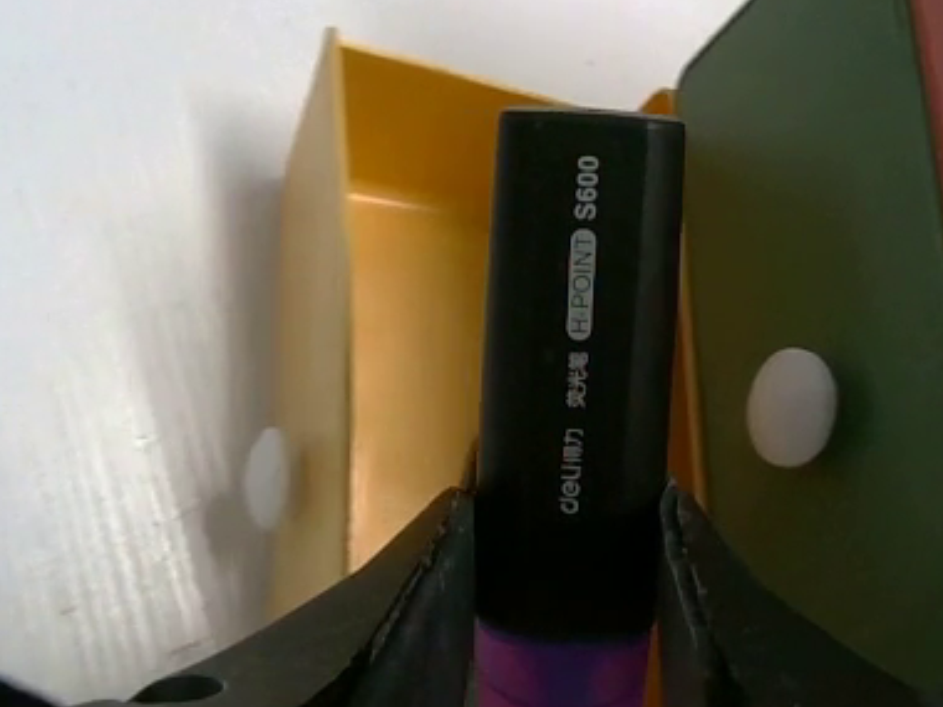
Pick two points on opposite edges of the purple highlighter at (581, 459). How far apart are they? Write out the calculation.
True size ≈ 2.6 cm
Edges: (480, 454), (666, 464)
Size in the image = sqrt((666 - 480)^2 + (464 - 454)^2) = 186 px
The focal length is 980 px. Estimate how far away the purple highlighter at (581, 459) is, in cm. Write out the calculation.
Depth = focal length * true size / size in the image = 980 * 2.6 / 186 = 13.7 cm
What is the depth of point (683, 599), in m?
0.102
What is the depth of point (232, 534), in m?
0.229
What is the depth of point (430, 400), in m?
0.262
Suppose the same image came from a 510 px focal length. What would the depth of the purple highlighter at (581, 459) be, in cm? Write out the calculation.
Depth = focal length * true size / size in the image = 510 * 2.6 / 186 = 7.1 cm
